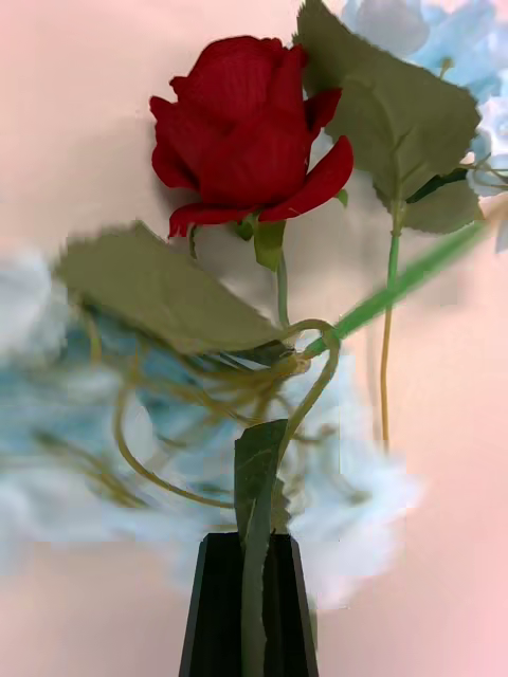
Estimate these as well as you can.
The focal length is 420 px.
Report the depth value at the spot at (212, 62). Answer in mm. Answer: 155 mm or so.
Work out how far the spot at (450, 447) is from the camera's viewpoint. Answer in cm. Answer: 29.1 cm, roughly.
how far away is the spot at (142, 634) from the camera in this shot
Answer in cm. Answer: Estimated at 19.7 cm.
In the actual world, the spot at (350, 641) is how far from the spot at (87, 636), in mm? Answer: roughly 156 mm
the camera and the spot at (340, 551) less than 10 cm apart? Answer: no
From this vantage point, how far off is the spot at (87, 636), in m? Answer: Roughly 0.187 m.
